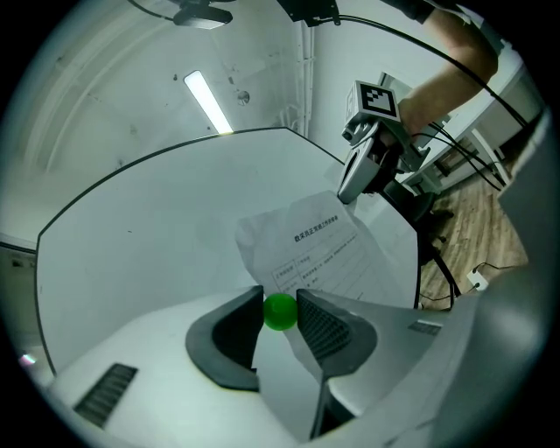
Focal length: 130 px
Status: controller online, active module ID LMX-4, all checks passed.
(1) Estimate depth: point (286, 297). (in centimeters) Digits only.
Solution: 10
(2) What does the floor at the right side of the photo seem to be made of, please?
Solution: It seems to be made of wood or a wood-look material.
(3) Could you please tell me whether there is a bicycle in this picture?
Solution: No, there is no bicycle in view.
(4) From the camera, how far is point (213, 225)? (in centimeters) Digits only.
Solution: 23
(5) Can you tell me whether point (204, 251) or the spot located at (281, 312) is closer to the camera?
Solution: spot located at (281, 312)
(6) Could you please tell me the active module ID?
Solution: LMX-4
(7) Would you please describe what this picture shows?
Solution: A wide, round view shows gripper fingers with a green ball-like spot between them, a printed sheet of paper on a white surface, and a person's arm near another gripper with a black-and-white square marker.
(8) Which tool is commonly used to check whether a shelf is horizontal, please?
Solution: A spirit level
